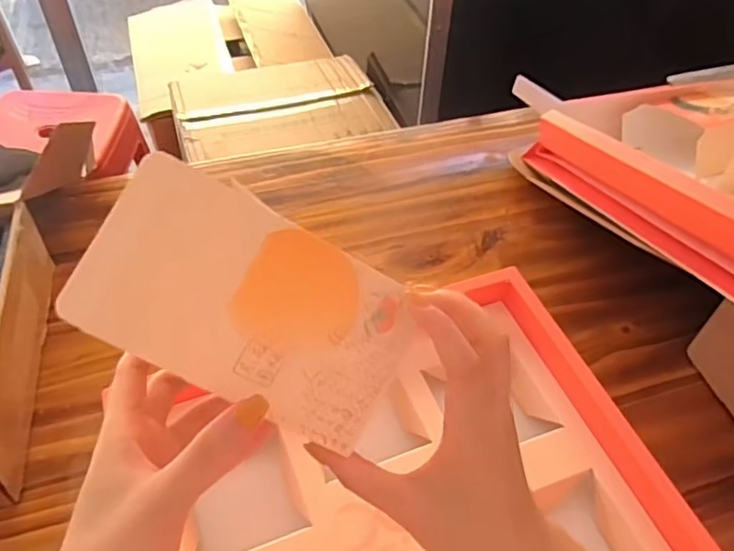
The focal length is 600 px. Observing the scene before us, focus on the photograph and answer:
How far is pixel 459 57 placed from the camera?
75.65 inches

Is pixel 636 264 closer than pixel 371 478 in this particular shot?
No

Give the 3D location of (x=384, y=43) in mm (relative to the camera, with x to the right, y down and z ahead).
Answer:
(57, -739, 1914)

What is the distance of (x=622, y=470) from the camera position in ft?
1.453

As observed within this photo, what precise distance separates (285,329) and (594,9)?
180.4cm

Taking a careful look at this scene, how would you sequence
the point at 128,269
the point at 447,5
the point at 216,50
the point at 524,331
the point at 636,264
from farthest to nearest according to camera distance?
1. the point at 216,50
2. the point at 447,5
3. the point at 636,264
4. the point at 524,331
5. the point at 128,269

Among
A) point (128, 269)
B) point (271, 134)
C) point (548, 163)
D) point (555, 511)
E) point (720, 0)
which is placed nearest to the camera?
point (128, 269)

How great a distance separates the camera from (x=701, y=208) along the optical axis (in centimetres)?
46.5

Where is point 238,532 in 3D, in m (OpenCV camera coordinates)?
(-0.094, 0.186, 0.435)

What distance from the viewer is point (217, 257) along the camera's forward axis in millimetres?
270

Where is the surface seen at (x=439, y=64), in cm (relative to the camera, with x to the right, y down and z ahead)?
(14.4, -42.2, 120.1)

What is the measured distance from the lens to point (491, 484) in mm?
281

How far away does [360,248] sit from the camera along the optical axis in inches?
25.66

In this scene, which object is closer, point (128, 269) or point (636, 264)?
point (128, 269)

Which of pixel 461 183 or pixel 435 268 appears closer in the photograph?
pixel 435 268

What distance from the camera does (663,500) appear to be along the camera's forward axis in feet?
1.359

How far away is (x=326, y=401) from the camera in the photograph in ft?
0.929

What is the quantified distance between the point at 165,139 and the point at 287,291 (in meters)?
1.467

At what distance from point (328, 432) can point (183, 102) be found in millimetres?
1348

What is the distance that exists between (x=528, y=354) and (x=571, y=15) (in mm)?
1575

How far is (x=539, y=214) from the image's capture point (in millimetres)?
691

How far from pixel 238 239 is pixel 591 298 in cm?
43.6

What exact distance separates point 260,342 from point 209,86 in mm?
1392
